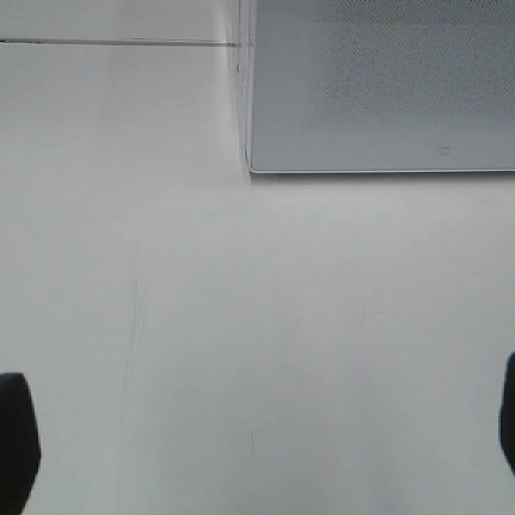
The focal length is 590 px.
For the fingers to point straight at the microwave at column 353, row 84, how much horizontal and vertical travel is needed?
right: 7 cm, up: 3 cm

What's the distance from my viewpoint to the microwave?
50 cm

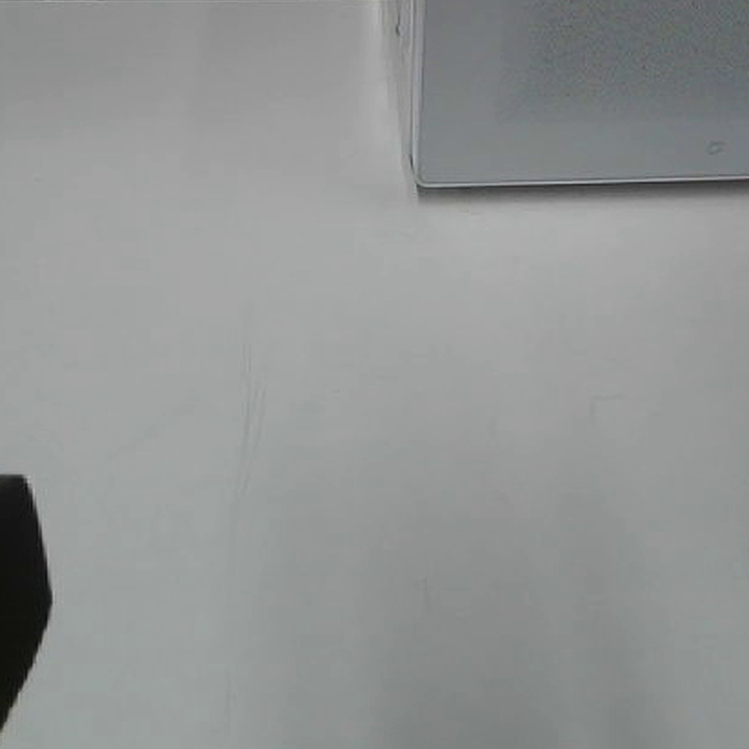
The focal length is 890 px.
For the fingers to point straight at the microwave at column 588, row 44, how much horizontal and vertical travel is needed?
right: 10 cm, up: 3 cm

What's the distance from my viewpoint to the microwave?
47 cm

